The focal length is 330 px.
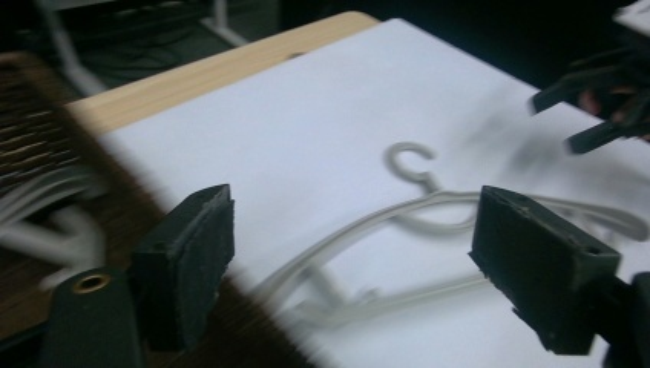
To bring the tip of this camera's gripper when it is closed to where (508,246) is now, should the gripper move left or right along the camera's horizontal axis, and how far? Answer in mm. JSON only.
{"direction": "right", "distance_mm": 37}

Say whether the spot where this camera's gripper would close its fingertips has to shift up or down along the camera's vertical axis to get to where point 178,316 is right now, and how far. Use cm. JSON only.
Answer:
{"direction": "down", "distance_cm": 2.0}

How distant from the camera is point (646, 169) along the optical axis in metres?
0.452

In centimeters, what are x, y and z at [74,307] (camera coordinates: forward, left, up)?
(5.7, 4.3, -2.1)

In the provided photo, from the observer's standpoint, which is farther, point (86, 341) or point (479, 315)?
point (479, 315)

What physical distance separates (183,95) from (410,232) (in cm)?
33.2

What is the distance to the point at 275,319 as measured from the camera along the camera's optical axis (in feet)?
0.434

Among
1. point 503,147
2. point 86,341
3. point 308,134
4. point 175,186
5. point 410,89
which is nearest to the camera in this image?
point 86,341

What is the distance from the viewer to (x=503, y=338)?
0.264 meters

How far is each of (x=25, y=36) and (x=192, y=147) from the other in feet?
5.281

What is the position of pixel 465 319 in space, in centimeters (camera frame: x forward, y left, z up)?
(26.9, -11.6, -11.1)

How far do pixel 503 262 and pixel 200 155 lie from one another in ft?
1.040

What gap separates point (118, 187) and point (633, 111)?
0.436 meters

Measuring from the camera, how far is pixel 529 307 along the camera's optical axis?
7.8cm

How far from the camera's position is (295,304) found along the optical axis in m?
0.254

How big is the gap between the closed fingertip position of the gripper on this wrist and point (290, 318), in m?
0.167

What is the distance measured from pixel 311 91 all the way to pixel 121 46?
1.626 metres

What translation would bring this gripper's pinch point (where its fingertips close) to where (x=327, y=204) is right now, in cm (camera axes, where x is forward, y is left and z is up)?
(21.5, 0.7, -1.4)

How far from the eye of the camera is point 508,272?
0.279ft

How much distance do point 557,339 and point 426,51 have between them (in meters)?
0.595

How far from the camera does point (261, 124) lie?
1.282ft

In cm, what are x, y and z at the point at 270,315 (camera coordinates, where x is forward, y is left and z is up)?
(13.3, 2.1, -5.3)

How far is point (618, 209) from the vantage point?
39.0 cm

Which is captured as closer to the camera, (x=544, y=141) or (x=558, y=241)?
(x=558, y=241)

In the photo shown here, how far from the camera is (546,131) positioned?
47.9cm

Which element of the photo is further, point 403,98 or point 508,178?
point 403,98

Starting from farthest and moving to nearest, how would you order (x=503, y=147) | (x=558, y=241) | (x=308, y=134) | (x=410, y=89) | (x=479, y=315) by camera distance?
(x=410, y=89) > (x=503, y=147) > (x=308, y=134) > (x=479, y=315) > (x=558, y=241)
